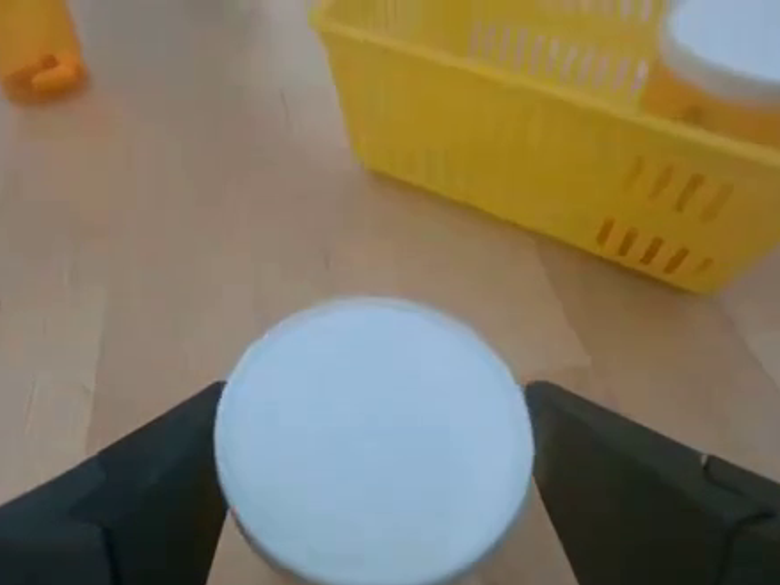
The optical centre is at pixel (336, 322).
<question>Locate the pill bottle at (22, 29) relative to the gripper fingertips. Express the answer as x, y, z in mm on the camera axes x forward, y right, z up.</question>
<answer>[124, -138, 137]</answer>
